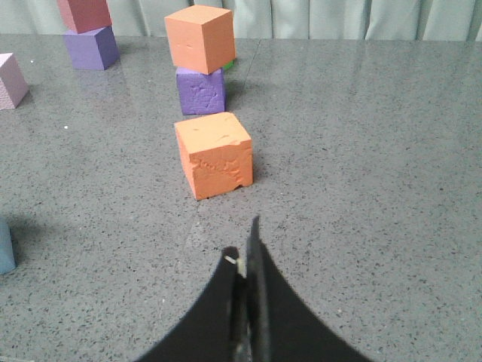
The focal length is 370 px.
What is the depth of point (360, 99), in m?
0.522
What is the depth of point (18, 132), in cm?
49.4
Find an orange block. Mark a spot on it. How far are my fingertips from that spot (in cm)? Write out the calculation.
Where the fingertips would meet: pixel (248, 274), depth ~ 11.7 cm
Orange block: pixel (215, 142), depth ~ 35.0 cm
Ahead = object depth - fingertip depth = 35.0 - 11.7 = 23.3 cm
Right of the fingertips ~ -2.5 cm
Down from the fingertips ~ -6.0 cm
Straight-line distance = sqrt(ahead**2 + right**2 + down**2) = sqrt(23.3**2 + (-2.5)**2 + (-6.0)**2) = 24.2 cm
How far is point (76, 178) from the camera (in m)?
0.415
